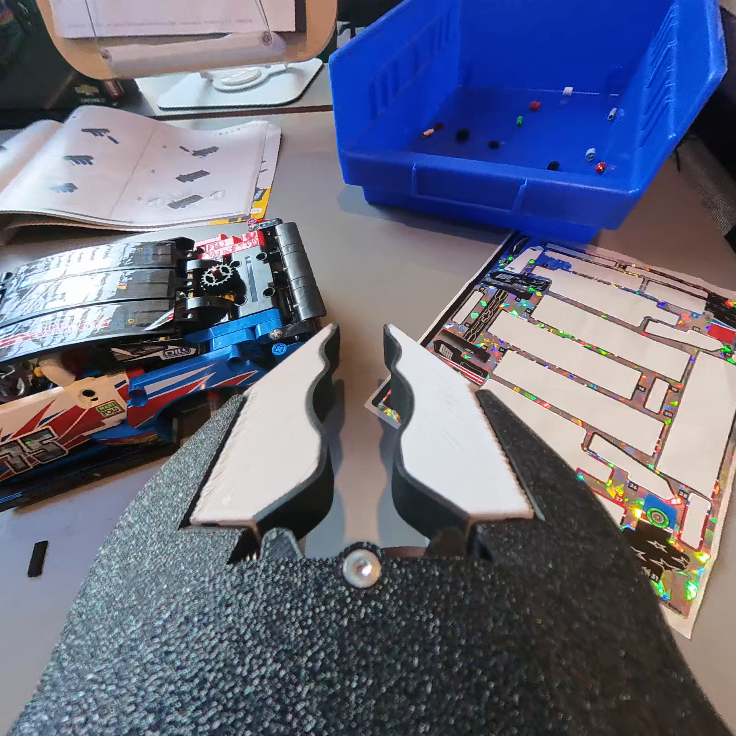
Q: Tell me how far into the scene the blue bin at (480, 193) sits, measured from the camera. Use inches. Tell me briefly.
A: 8.9 in.
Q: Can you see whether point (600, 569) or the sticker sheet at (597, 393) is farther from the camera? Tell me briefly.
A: That's the sticker sheet at (597, 393).
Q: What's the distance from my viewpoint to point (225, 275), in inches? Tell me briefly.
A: The depth is 7.0 in.
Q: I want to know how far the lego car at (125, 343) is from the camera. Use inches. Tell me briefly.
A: Around 6.0 in.
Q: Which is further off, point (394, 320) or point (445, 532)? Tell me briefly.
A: My answer is point (394, 320).
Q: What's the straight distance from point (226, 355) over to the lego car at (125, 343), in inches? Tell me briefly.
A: Close to 1.8 in.
